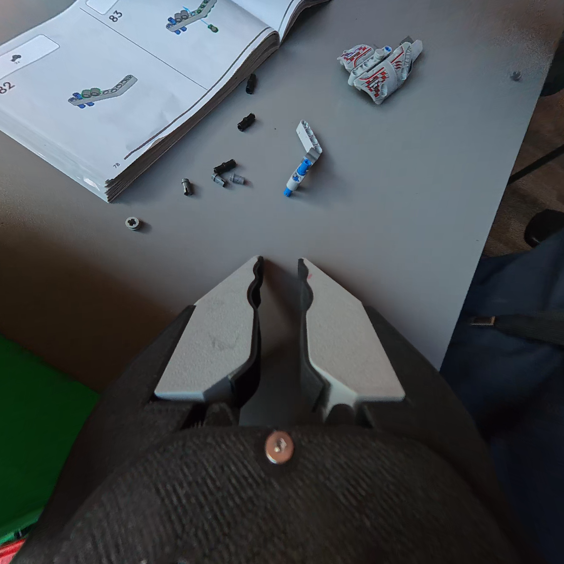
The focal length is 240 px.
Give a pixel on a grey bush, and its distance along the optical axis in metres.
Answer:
(133, 223), 0.147 metres

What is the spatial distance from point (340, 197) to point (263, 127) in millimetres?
81

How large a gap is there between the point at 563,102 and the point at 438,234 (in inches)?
97.57

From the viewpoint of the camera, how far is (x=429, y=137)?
0.211 m

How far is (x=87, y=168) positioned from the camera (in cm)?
14.1

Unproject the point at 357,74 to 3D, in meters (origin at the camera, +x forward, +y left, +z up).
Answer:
(0.196, -0.062, 0.172)

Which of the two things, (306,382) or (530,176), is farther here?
(530,176)

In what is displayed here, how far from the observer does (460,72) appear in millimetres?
242

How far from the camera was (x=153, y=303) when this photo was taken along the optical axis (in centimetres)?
13.8

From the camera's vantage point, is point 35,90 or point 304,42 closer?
point 35,90

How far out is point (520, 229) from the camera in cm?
127.1

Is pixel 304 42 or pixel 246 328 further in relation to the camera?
pixel 304 42

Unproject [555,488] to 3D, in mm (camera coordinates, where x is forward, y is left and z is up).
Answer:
(125, -145, -109)

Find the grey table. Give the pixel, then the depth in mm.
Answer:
(381,244), 175 mm

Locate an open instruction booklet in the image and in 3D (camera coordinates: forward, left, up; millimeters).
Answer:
(107, 76), at (164, 121, 142)

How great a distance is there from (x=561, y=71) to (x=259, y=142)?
64.7 centimetres

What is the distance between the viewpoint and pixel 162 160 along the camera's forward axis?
0.530ft

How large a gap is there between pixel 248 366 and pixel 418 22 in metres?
0.384

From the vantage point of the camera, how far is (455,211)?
0.640ft

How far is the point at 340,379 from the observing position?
0.220 feet
